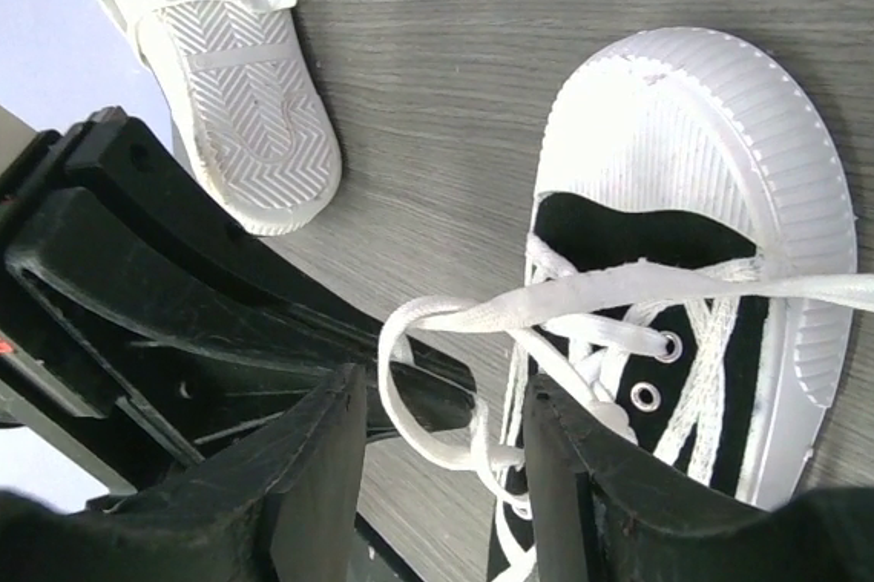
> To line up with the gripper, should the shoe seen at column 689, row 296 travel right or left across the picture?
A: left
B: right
A: left
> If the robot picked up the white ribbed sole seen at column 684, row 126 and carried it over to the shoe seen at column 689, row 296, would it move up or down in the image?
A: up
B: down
B: down
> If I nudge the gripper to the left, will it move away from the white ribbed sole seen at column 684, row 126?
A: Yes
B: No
A: Yes
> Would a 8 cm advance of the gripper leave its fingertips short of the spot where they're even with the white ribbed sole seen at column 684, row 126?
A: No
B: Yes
A: No
